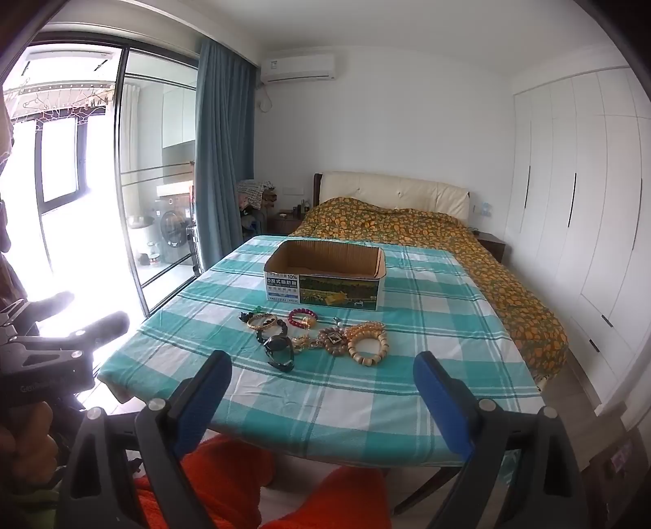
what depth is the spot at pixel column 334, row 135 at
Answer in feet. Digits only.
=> 7.9
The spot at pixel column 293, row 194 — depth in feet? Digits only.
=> 9.2
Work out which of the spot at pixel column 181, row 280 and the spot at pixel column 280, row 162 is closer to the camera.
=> spot at pixel column 181, row 280
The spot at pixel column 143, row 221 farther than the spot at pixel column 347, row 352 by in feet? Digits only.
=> 6.6
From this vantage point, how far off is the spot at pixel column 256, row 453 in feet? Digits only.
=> 1.4
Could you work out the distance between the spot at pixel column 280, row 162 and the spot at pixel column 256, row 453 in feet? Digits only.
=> 9.4
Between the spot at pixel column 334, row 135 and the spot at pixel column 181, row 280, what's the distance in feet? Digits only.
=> 7.2
